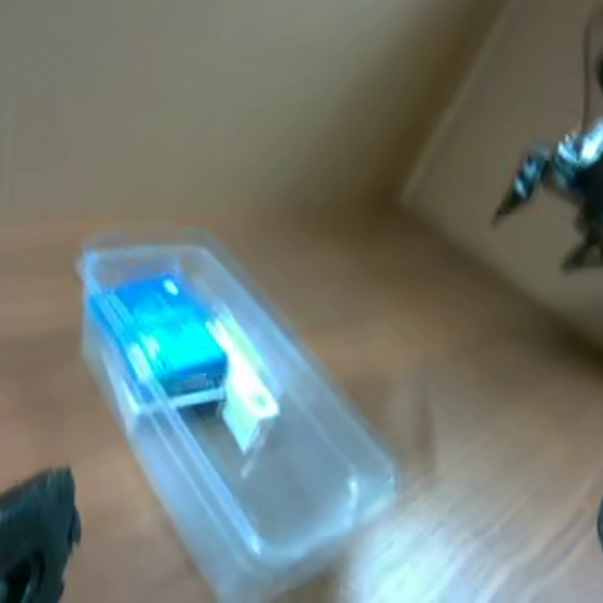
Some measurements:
How much space is there between your fingertips and the container at pixel (267, 466)?
Answer:
About 401 millimetres.
